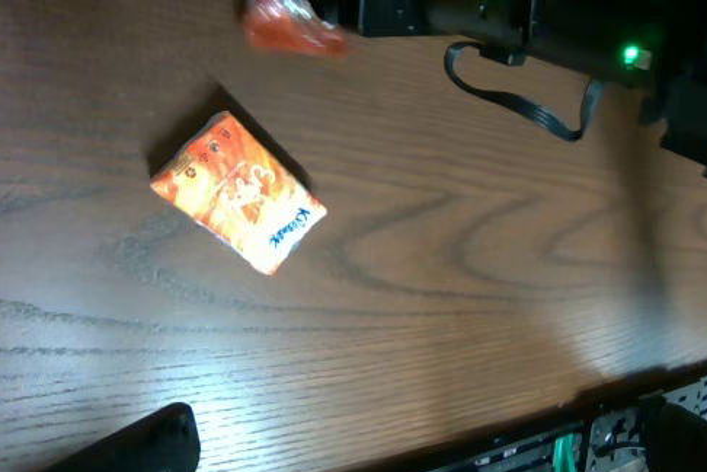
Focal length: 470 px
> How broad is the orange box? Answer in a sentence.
It's about 4.8 centimetres across.
